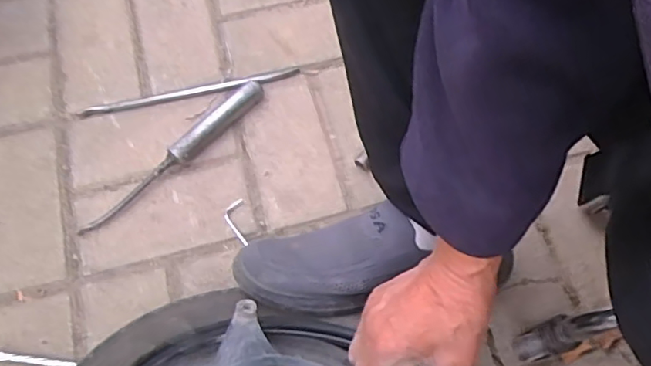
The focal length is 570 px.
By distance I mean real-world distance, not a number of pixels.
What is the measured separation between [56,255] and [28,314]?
0.216 ft

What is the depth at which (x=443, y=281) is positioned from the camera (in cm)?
40.2

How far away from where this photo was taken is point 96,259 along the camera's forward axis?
61.7 cm

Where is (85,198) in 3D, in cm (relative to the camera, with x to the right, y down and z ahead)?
(-27.0, 1.7, 64.3)

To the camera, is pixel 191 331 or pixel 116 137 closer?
pixel 191 331

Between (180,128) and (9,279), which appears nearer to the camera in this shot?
(9,279)

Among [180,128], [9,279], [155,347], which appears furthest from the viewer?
[180,128]

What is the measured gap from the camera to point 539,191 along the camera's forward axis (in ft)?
1.140

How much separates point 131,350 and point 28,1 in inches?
20.46

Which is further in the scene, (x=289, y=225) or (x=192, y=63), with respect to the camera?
(x=192, y=63)

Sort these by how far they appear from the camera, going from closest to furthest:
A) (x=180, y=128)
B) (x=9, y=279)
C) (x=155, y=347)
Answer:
(x=155, y=347) → (x=9, y=279) → (x=180, y=128)

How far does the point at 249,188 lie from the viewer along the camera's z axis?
65.2 cm

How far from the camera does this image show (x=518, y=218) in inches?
13.91

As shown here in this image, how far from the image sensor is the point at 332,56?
73.0cm

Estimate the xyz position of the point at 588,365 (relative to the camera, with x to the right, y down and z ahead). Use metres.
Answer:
(0.267, 0.185, 0.583)

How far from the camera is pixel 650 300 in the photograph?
1.418ft

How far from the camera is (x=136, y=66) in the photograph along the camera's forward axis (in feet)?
2.369

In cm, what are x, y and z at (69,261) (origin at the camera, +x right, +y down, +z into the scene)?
(-27.7, 8.5, 61.9)

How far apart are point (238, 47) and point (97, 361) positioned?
418mm

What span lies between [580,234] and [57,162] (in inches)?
23.52

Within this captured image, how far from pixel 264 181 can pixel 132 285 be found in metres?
0.181

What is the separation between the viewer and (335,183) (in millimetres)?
658

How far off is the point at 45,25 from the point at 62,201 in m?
0.252
